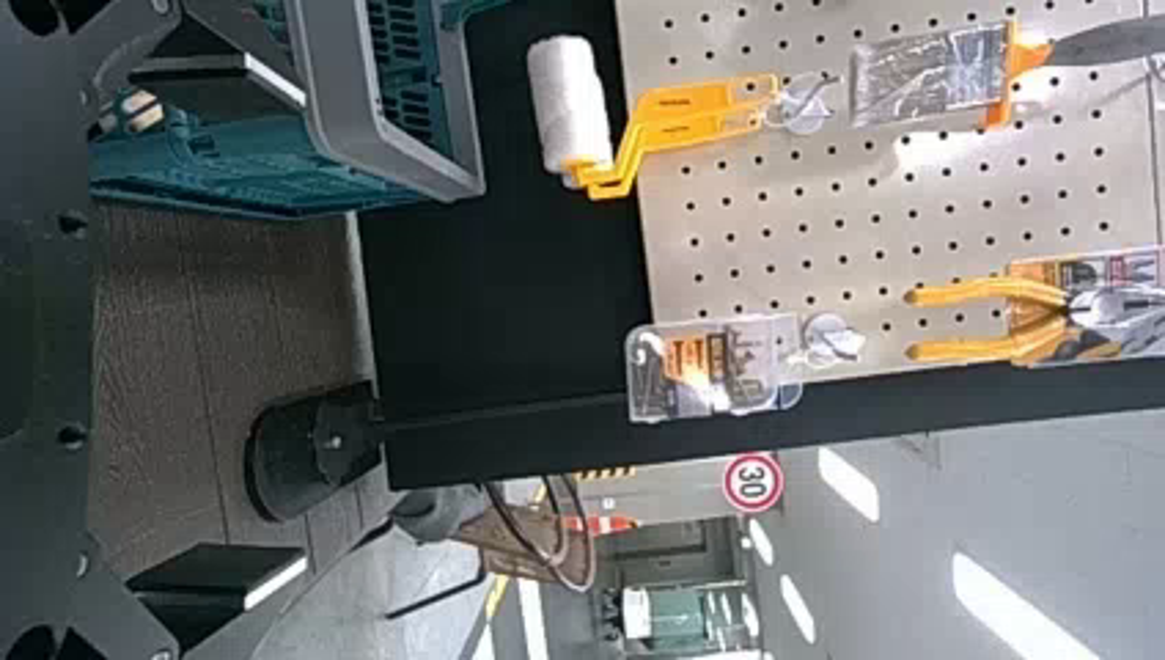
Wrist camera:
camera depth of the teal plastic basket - 12 inches
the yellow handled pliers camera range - 16 inches
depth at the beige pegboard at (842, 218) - 19 inches
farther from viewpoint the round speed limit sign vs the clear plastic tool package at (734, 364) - The round speed limit sign
